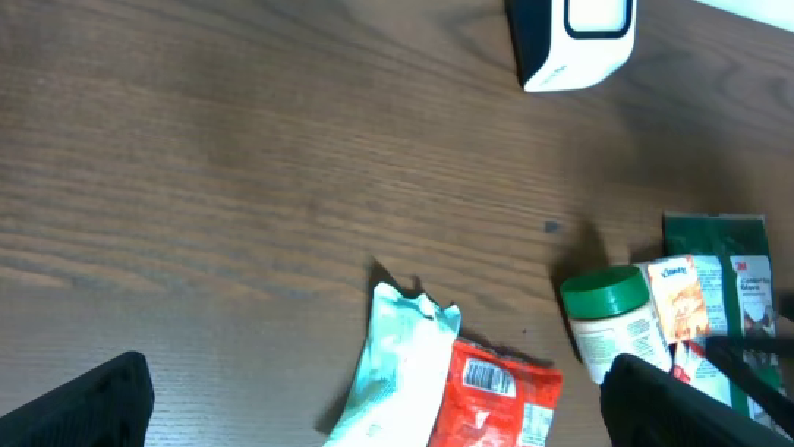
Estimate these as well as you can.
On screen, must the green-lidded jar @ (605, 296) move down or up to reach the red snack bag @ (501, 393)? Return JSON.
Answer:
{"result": "down"}
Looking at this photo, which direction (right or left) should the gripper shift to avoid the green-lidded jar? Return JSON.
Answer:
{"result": "left"}
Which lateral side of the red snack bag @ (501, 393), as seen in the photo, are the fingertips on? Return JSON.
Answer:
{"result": "left"}
